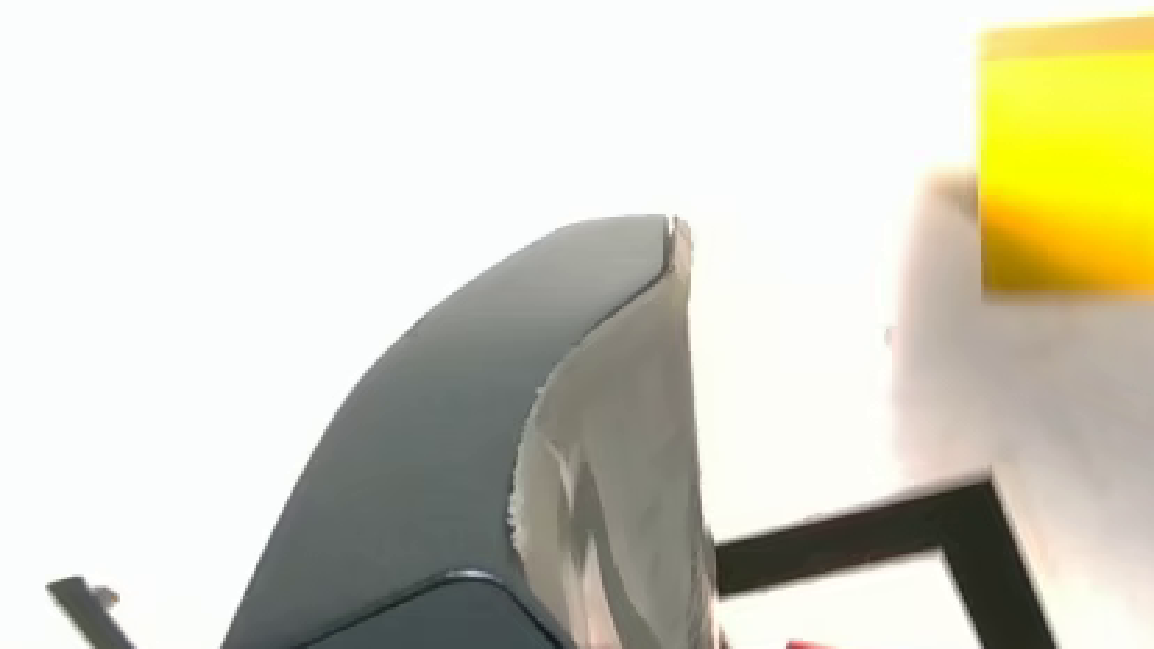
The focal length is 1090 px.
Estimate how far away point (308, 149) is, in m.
0.25
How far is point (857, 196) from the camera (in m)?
0.23
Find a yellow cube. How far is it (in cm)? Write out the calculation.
Pixel: (1113, 151)
Edge pixels: (1117, 20), (1117, 293)
Span in the image = 293 − 20 = 273 px
Actual span ≈ 4.8 cm
Distance from the camera = focal length × actual span / span in the image = 1090 × 4.8 / 273 = 19.2 cm
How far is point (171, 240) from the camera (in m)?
0.27
